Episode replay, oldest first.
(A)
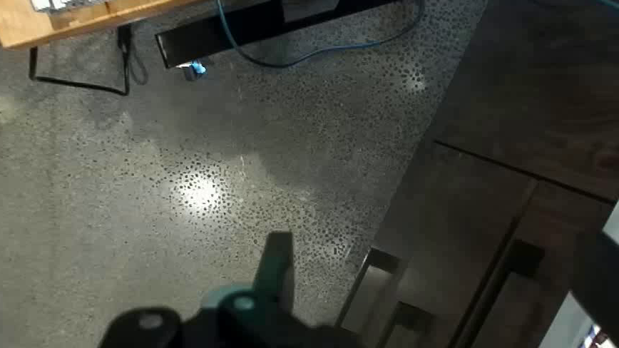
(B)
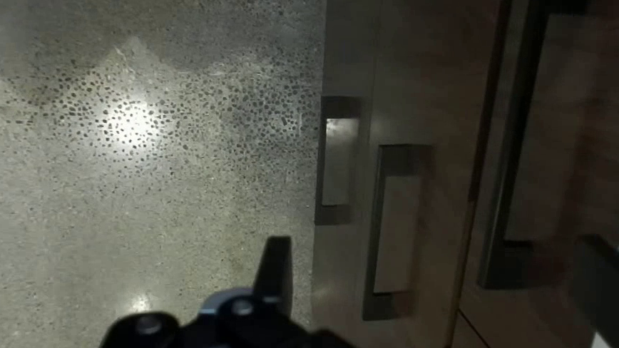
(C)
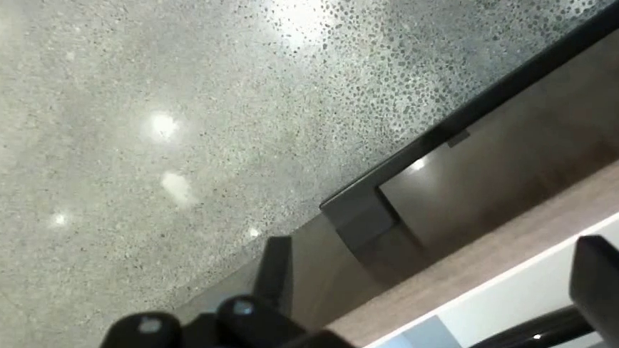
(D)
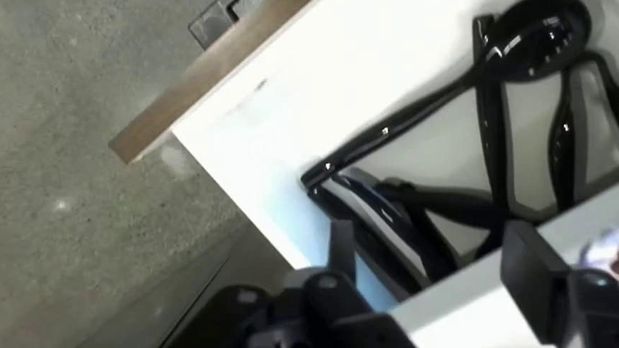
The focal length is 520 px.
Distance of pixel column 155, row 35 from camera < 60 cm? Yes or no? no
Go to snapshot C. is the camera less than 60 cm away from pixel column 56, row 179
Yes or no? no
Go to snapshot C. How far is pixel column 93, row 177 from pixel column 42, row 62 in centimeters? 28.1 cm
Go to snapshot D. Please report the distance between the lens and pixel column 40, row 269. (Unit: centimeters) 160.5 cm
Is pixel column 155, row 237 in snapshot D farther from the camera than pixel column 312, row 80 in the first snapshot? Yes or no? yes
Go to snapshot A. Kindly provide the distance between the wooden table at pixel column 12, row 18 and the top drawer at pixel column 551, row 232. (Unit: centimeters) 64.1 cm
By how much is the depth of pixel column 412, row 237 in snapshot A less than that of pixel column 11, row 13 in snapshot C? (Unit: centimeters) 20.1 cm
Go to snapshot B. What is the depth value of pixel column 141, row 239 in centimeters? 111.2 cm
